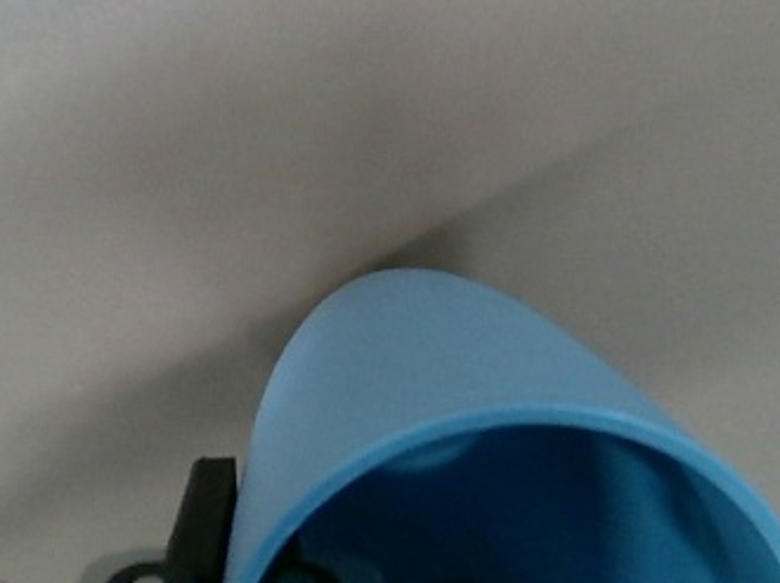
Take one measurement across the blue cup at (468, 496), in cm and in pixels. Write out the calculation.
True size ≈ 6.8 cm
Opposite edges: (242, 496), (757, 496)
Size in the image = 757 - 242 = 515 px
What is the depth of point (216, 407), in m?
0.221
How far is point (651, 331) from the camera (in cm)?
22.9
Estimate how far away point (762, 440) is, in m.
0.240
